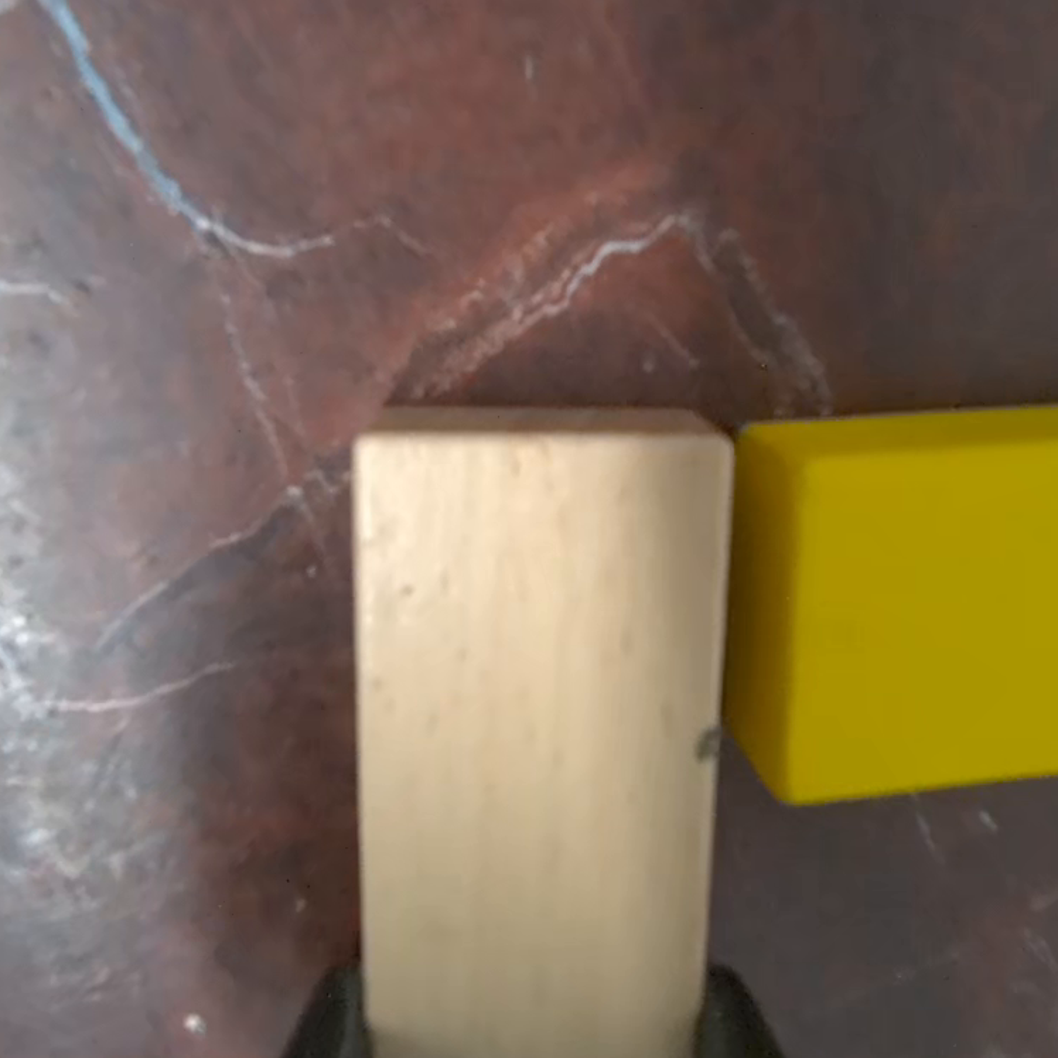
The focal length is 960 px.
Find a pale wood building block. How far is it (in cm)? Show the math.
Location: (539, 529)
Endpoints: (361, 857), (707, 857)
Size in the image = 707 - 361 = 346 px
Real size: about 2.9 cm
Distance = focal length * real size / size in the image = 960 * 2.9 / 346 = 8.0 cm
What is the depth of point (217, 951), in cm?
9.6
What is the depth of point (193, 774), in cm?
9.1
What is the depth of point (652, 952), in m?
0.081
